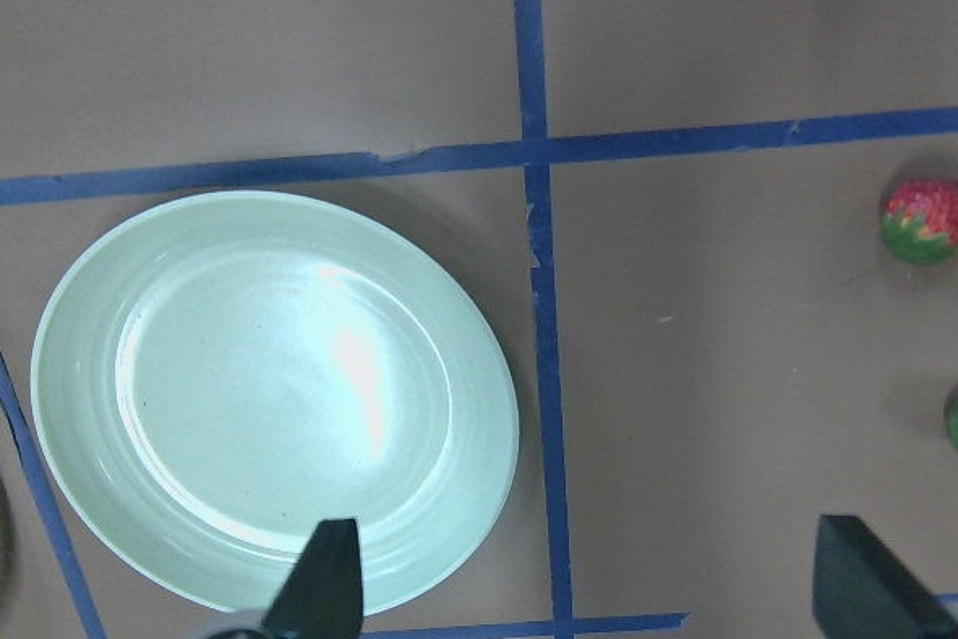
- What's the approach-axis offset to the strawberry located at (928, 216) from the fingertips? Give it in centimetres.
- Looks like 13.7 centimetres.
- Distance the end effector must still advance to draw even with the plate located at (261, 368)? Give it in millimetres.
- About 161 millimetres.
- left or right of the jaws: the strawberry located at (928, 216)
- Hmm, right.
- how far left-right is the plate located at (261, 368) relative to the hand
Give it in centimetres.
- About 12.9 centimetres to the left.
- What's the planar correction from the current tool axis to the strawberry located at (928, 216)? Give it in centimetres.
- Shift 13.1 centimetres to the right and 6.2 centimetres up.
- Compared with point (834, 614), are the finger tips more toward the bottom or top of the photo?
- The finger tips are nearer the top of the photo than point (834, 614).
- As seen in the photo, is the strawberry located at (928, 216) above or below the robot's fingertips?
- In the photo, the strawberry located at (928, 216) is above the robot's fingertips.
